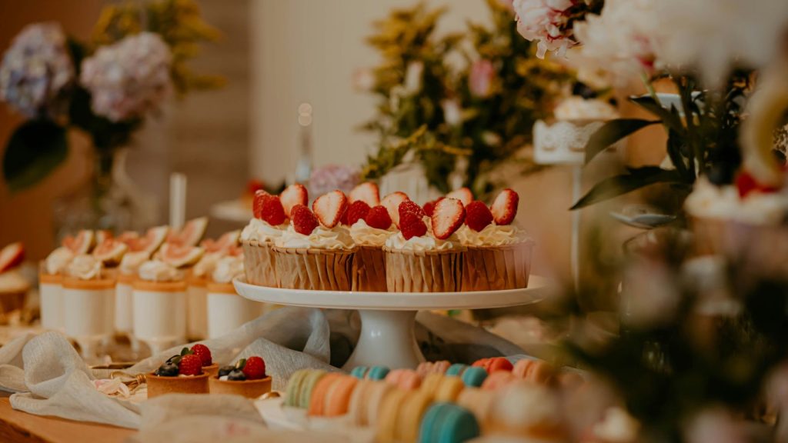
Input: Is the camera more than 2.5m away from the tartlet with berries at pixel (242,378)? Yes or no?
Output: no
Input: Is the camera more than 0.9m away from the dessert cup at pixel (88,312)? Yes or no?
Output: yes
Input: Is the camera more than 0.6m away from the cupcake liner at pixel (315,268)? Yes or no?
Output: yes
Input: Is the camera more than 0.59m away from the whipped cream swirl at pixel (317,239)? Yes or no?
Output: yes
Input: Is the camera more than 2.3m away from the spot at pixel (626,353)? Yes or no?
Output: no
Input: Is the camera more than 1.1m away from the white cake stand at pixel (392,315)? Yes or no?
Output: yes
